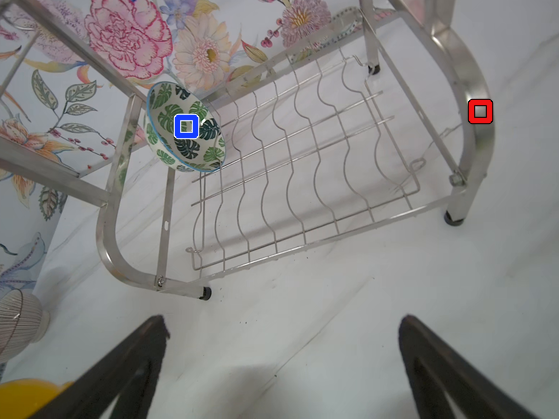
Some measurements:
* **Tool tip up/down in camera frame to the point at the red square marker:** up
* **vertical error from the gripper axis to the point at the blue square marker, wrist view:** up: 0.008 meters
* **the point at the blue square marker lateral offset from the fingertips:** left: 0.135 meters
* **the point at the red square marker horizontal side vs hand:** right
